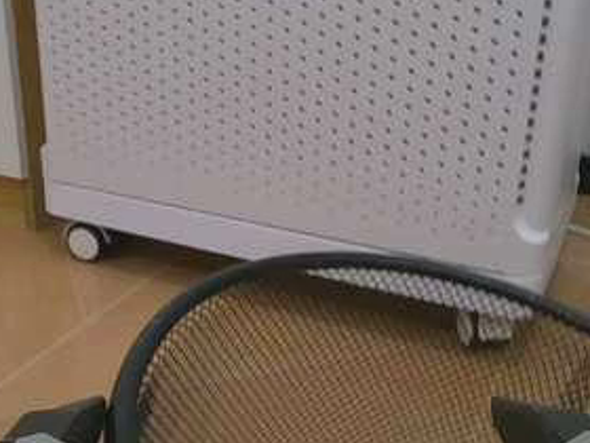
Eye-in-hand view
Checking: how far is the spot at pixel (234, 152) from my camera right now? It's about 82.5 cm away.
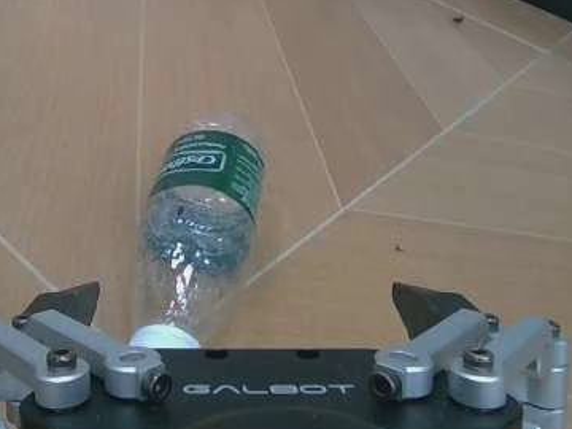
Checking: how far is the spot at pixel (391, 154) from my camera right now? It's about 52.3 cm away.
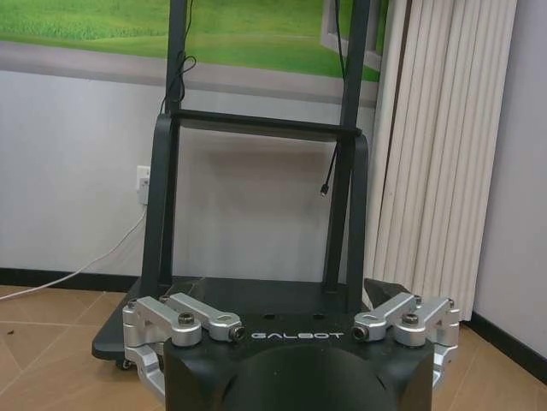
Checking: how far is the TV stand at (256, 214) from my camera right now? It's about 113.8 cm away.
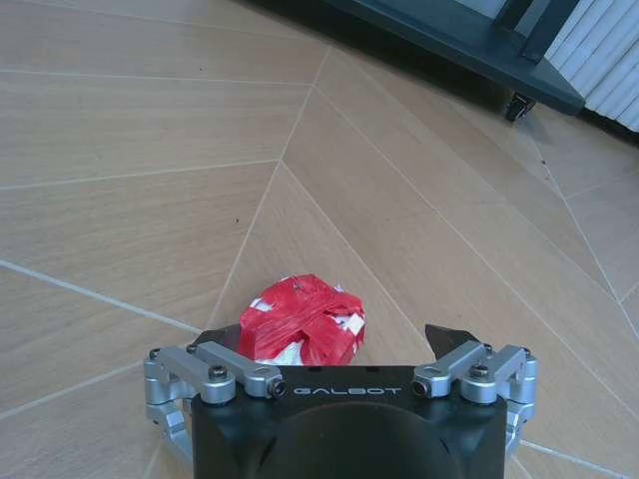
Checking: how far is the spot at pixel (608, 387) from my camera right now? It's about 33.5 cm away.
